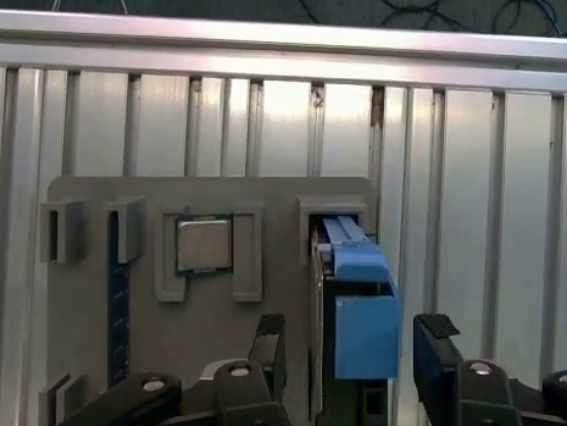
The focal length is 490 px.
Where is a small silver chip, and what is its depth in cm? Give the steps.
Pixel: (203, 239)
Opposite edges: (177, 246), (231, 246)
Span in the image = 231 - 177 = 54 px
True span ≈ 3.2 cm
Distance = focal length × true span / span in the image = 490 × 3.2 / 54 = 29.0 cm
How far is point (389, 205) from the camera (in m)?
0.317
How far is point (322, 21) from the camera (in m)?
1.169
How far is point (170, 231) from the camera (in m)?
0.296
